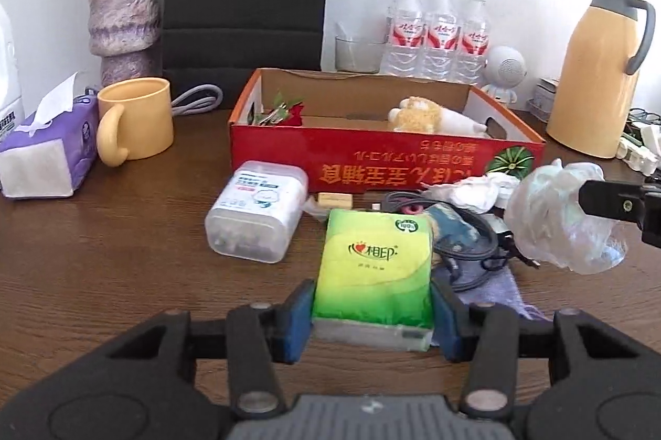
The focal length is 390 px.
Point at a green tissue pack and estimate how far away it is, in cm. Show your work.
Location: (377, 266)
Endpoints: (320, 262), (430, 272)
Apparent size = sqrt((430 - 320)^2 + (272 - 262)^2) = 110 px
Real size: about 4.5 cm
Distance = focal length * real size / apparent size = 390 * 4.5 / 110 = 16.0 cm
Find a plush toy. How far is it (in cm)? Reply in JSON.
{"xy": [429, 119], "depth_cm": 48.4}
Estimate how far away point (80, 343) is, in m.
0.190
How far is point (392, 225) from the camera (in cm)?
17.5
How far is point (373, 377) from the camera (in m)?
0.217
